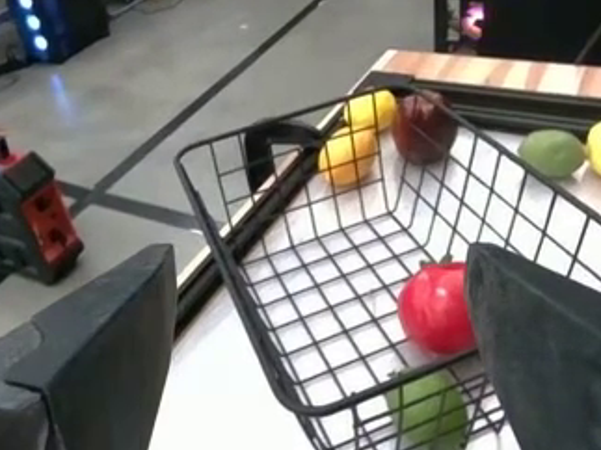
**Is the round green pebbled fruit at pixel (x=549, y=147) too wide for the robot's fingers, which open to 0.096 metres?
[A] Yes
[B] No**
[B]

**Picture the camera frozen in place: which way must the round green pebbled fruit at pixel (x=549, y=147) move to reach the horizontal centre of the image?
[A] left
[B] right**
[A]

